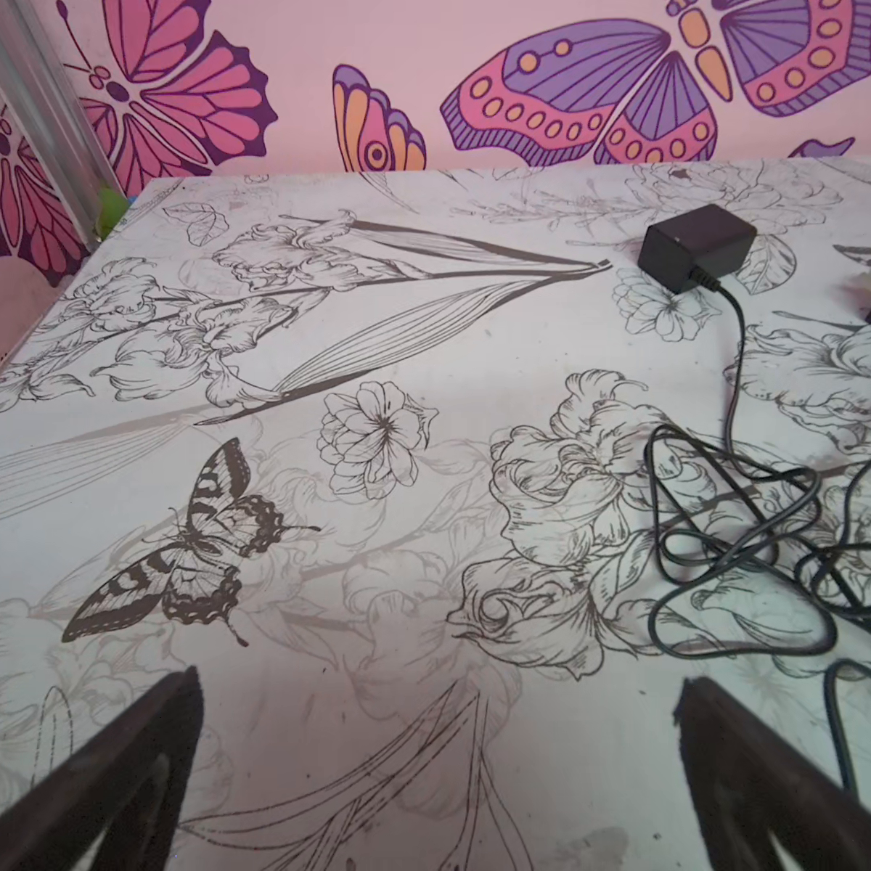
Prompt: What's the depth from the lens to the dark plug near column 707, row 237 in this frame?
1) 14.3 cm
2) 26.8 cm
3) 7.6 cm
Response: 2) 26.8 cm

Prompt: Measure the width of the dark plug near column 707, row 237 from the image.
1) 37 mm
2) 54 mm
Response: 1) 37 mm

